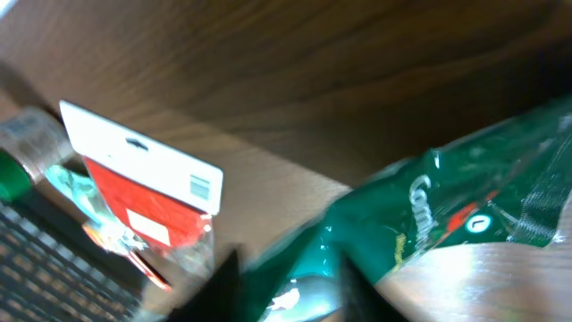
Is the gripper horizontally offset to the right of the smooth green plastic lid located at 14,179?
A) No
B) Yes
B
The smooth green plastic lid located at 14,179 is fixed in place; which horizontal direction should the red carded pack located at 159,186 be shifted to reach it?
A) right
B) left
B
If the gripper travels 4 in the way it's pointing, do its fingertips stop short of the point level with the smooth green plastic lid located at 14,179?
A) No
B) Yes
B
